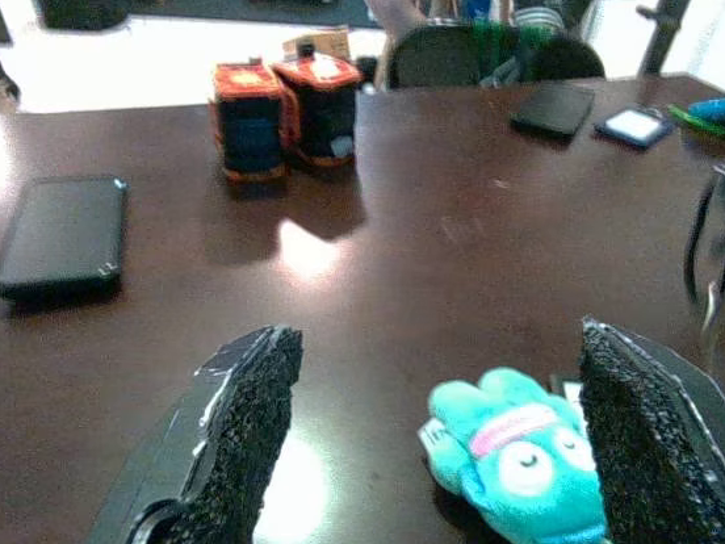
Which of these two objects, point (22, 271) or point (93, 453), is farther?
point (22, 271)

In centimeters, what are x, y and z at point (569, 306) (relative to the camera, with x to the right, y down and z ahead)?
(15.0, 2.4, 37.8)

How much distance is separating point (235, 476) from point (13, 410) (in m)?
0.276

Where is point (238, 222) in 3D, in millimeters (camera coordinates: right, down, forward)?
(-101, -42, 447)

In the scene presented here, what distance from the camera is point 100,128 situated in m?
0.583

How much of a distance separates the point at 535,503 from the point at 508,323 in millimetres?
160

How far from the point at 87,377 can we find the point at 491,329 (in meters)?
0.250

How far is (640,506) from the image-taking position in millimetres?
81

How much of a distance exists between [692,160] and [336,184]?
40.4cm

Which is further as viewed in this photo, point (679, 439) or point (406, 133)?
point (406, 133)

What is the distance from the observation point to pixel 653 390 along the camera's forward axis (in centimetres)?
8.4

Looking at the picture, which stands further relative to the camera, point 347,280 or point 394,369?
point 347,280

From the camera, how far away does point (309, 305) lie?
369 millimetres

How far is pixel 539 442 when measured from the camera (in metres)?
0.238

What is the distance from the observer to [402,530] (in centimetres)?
24.4

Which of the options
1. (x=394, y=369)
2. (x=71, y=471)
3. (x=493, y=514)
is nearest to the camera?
(x=493, y=514)

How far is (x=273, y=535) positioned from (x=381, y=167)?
37.8 cm

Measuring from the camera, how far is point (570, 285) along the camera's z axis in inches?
15.70

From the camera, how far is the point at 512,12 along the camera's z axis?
1.376 meters

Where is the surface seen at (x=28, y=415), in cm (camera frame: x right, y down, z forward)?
(-17.8, 7.7, 29.0)

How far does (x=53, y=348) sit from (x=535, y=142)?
0.517m

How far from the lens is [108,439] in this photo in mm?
279

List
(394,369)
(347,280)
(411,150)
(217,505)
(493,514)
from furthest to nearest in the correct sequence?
(411,150) → (347,280) → (394,369) → (493,514) → (217,505)
